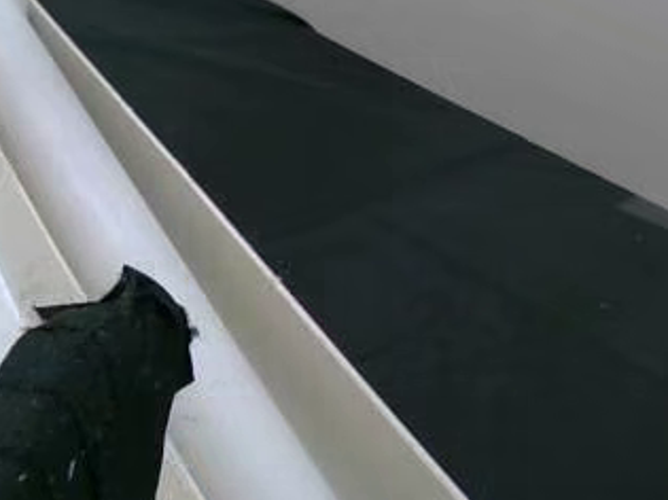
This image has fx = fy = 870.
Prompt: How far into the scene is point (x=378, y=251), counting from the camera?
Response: The z-distance from the camera to point (x=378, y=251) is 0.358 m.

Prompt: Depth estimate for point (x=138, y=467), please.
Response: Relative to the camera, point (x=138, y=467) sits at a depth of 0.090 m.

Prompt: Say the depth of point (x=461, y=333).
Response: The range from the camera to point (x=461, y=333) is 0.319 m.

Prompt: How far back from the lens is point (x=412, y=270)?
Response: In camera coordinates, point (x=412, y=270) has a depth of 0.352 m.

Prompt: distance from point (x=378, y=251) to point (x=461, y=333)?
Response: The actual distance between point (x=378, y=251) and point (x=461, y=333) is close to 0.057 m.

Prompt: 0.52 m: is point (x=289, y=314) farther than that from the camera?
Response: no

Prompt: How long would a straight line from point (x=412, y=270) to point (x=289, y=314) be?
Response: The direct distance between point (x=412, y=270) and point (x=289, y=314) works out to 0.141 m.

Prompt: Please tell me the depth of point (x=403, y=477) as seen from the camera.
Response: Measured from the camera, point (x=403, y=477) is 0.183 m away.

